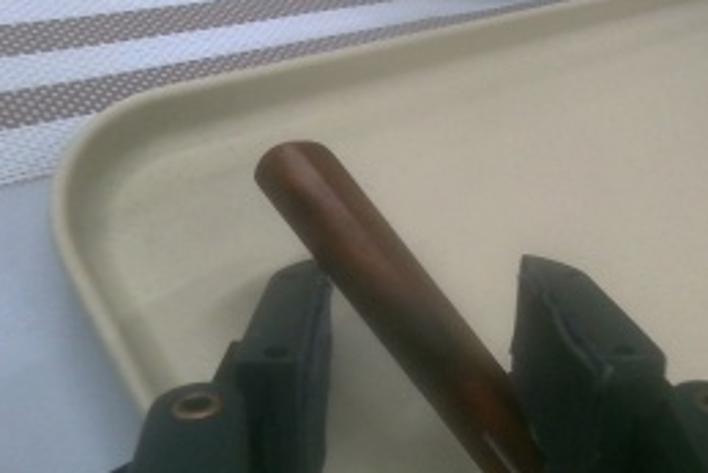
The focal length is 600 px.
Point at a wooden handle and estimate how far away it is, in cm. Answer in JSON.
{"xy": [373, 266], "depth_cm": 8.9}
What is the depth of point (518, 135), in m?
0.181
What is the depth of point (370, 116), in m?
0.165
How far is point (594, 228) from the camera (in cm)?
16.9
